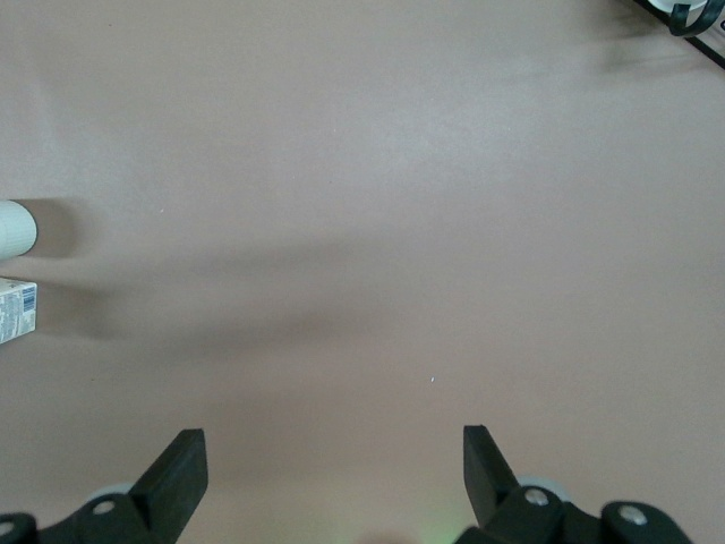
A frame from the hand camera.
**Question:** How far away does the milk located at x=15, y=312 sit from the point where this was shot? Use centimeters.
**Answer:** 57.7 cm

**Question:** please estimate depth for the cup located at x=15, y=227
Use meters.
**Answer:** 0.550 m

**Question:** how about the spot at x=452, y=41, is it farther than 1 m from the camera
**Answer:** No

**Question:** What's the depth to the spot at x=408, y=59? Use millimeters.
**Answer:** 537 mm

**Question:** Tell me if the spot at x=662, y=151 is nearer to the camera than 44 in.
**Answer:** Yes

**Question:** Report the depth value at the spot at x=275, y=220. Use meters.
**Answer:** 0.582 m

